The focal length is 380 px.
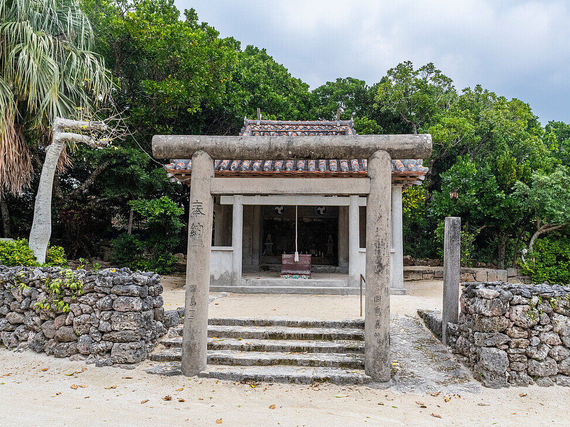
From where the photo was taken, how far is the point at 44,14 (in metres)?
7.88

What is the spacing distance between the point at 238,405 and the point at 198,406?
43 centimetres

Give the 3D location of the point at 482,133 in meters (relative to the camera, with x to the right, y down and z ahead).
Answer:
(8.47, -3.45, 16.10)

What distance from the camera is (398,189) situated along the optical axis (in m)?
9.94

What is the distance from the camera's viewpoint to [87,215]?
1362 cm

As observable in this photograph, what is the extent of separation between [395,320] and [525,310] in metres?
2.89

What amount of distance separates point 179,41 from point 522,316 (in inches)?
479

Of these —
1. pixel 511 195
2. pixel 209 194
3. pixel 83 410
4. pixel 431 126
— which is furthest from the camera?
pixel 431 126

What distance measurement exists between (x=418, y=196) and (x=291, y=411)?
41.3 feet

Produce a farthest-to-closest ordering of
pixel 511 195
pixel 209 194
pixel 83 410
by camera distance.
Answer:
pixel 511 195 > pixel 209 194 > pixel 83 410

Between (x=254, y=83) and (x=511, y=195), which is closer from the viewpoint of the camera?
(x=511, y=195)

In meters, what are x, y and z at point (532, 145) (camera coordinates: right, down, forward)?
(10.35, -2.85, 15.64)

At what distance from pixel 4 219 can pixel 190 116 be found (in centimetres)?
736

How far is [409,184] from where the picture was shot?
9862 millimetres

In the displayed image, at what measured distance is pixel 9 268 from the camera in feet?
19.5

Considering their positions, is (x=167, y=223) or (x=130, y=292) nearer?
(x=130, y=292)

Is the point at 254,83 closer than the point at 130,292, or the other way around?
the point at 130,292

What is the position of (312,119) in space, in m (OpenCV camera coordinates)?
(1.39, -4.73, 19.14)

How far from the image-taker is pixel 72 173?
14.6 metres

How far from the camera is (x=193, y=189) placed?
16.2 feet

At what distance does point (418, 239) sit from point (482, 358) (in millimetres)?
11815

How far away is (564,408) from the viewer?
13.0 feet

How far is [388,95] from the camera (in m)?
17.1
